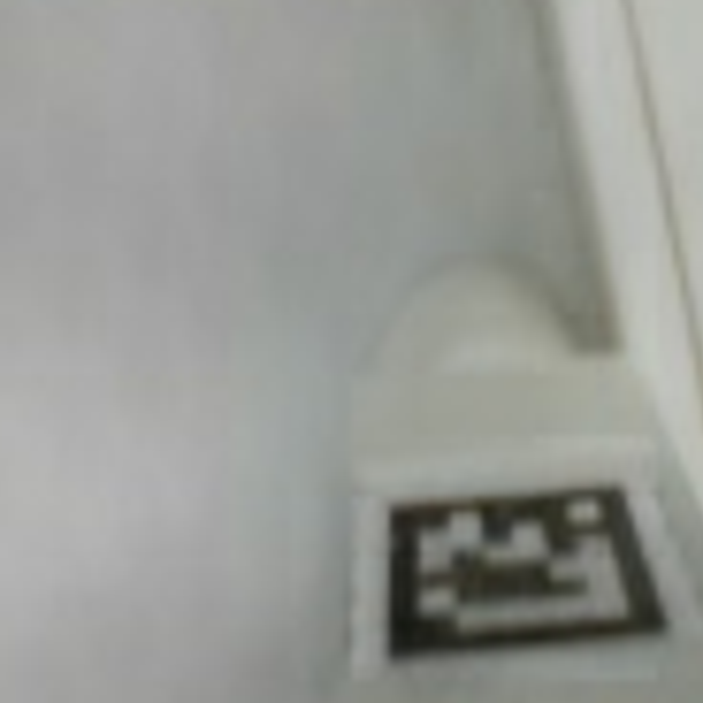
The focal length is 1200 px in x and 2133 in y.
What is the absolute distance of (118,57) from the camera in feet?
0.50

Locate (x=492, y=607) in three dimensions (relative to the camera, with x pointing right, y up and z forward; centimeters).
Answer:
(0.9, -0.9, 7.8)

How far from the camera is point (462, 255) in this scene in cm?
15.5

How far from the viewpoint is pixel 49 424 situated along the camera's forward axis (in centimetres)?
16.0

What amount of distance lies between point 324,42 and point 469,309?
0.03m

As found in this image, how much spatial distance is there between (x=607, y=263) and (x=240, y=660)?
6.2 cm

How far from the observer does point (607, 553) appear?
83 millimetres

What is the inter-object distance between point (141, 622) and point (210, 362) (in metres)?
0.02

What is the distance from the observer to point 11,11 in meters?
0.15

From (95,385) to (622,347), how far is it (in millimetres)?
69

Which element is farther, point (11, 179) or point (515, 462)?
point (11, 179)

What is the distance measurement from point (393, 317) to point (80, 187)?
4.0 cm

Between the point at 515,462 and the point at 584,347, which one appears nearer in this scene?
the point at 515,462

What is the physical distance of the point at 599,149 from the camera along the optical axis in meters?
0.13

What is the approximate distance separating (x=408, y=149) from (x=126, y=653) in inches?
2.08

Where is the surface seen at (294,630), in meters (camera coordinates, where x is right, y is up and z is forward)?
(-0.008, -0.021, 0.162)

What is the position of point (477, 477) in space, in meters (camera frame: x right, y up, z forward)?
(0.010, -0.006, 0.093)

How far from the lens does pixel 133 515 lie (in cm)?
16.1

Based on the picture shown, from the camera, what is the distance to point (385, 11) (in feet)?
0.50

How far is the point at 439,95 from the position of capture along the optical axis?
0.15 metres
